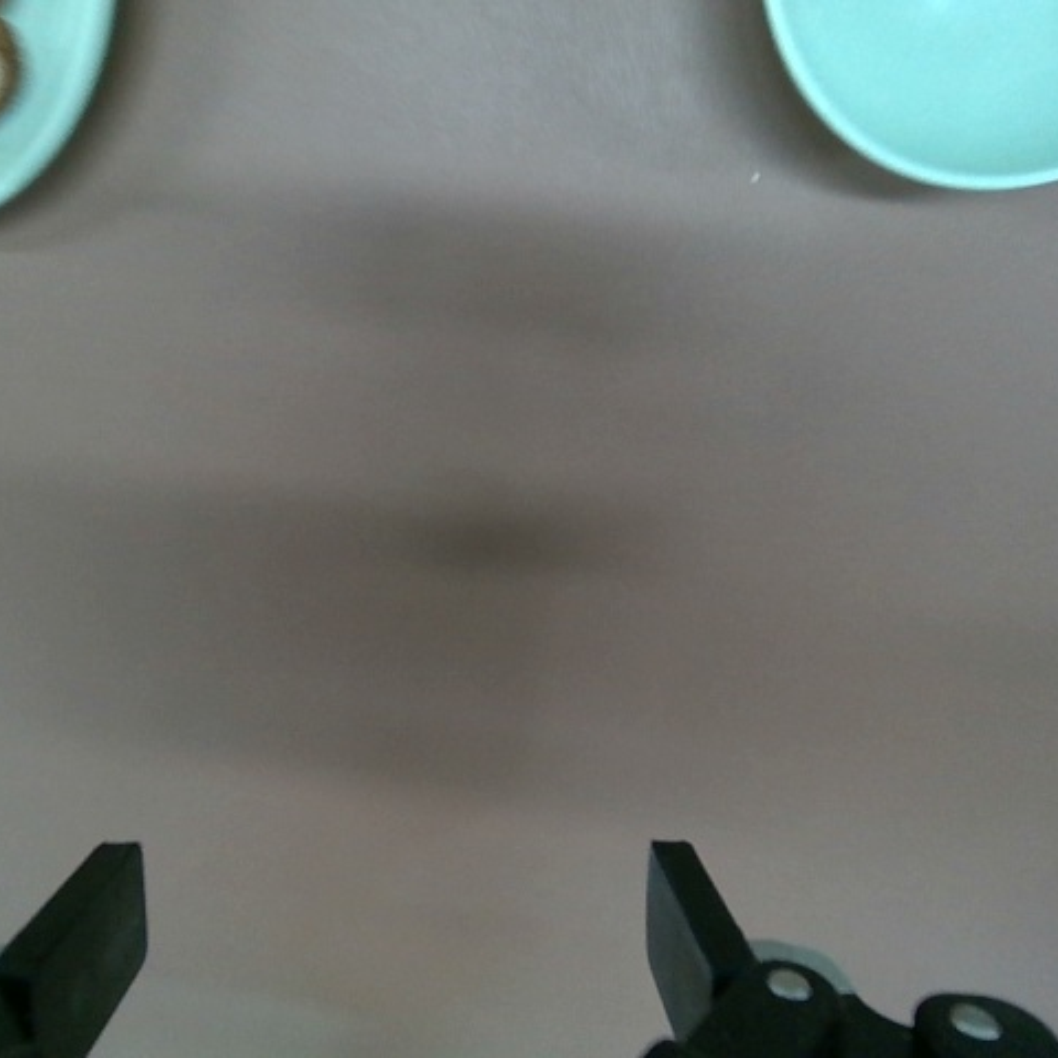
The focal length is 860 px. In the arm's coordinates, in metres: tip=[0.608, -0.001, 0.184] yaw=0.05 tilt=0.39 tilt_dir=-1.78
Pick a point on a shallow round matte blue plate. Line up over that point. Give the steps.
Shallow round matte blue plate: pixel (962, 93)
Going straight down, the gripper lands at: (472, 486)
Offset right in the picture ≈ 0.147 m
Offset up in the picture ≈ 0.132 m
Picture right, in the arm's axes = (cos(yaw), sin(yaw)) = (cos(0.05), sin(0.05)) = (0.999, 0.050)
Picture up, in the arm's axes = (-sin(yaw), cos(yaw)) = (-0.050, 0.999)
Move = offset right * picture right + offset up * picture up = 0.147 * (0.999, 0.050) + 0.132 * (-0.050, 0.999) = (0.140, 0.139) m
Goal = tip + move = (0.608, -0.001) + (0.140, 0.139) = (0.748, 0.138) m
Length of the move = sqrt(0.140^2 + 0.139^2) = 0.197 m
Lined up before the move (within 0.02 m)? 0.197 >= 0.02, so no
